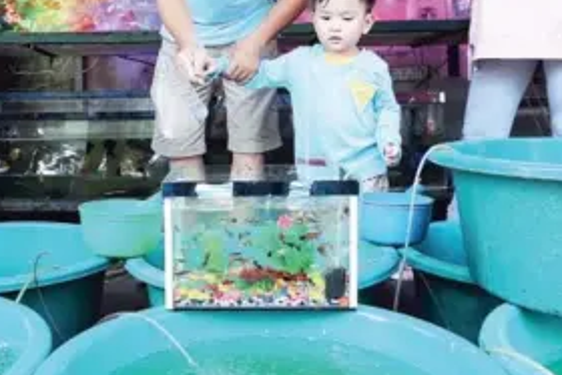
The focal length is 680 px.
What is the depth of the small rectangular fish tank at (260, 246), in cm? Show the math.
Edge pixels: (163, 243), (359, 242)
Actual size ≈ 38.4 cm
Size in the image = √((359 - 163)² + (243 - 242)²) = 196 px
Distance = focal length × actual size / size in the image = 680 × 38.4 / 196 = 133.2 cm
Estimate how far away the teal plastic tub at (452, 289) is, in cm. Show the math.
Edge pixels: (423, 238), (477, 342)
Actual size ≈ 28.9 cm
Size in the image = √((477 - 423)² + (342 - 238)²) = 117 px
Distance = focal length × actual size / size in the image = 680 × 28.9 / 117 = 168.0 cm
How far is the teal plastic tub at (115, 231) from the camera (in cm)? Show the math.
Edge pixels: (80, 226), (162, 226)
Actual size ≈ 18.5 cm
Size in the image = 162 - 80 = 82 px
Distance = focal length × actual size / size in the image = 680 × 18.5 / 82 = 153.4 cm
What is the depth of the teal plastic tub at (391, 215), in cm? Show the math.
Edge pixels: (360, 218), (431, 218)
Actual size ≈ 17.0 cm
Size in the image = 431 - 360 = 71 px
Distance = focal length × actual size / size in the image = 680 × 17.0 / 71 = 162.8 cm
